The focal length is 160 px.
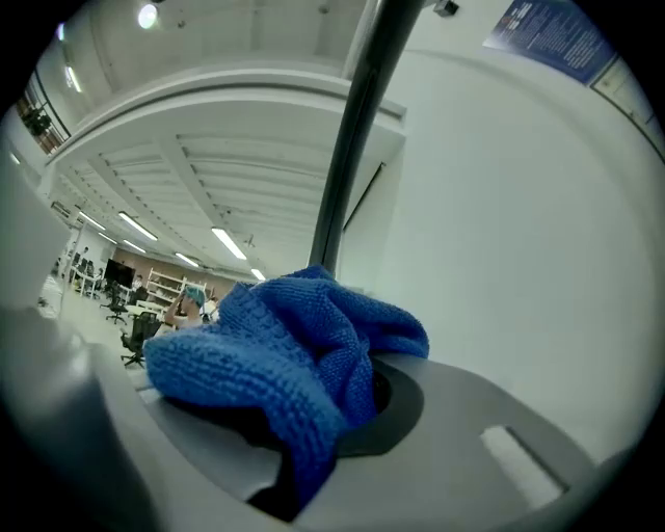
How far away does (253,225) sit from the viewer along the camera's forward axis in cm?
247.1

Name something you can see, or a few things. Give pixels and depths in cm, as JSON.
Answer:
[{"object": "smooth black pole", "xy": [352, 145], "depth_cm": 11.0}]

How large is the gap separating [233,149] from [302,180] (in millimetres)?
751

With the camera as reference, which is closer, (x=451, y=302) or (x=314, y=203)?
(x=451, y=302)

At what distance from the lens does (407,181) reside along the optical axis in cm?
70.1

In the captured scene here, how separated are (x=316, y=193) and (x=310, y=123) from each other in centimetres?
95.4

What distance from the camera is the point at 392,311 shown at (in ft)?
0.297

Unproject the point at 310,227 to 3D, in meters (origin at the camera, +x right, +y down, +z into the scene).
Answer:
(-0.353, -0.565, 2.393)

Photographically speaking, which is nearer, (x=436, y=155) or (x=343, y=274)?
(x=436, y=155)

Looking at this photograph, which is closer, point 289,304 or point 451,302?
point 289,304

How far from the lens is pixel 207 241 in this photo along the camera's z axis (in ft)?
10.807

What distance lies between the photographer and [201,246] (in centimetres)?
369.0

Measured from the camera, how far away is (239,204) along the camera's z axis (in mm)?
1926

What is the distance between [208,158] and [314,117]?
1289mm

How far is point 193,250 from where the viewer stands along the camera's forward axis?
3.798 meters

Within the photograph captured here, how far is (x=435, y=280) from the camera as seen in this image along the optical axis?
45.3 cm

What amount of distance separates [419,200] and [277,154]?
1.276 meters

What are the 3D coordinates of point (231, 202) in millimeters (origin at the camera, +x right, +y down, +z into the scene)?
(-1409, -850, 1879)
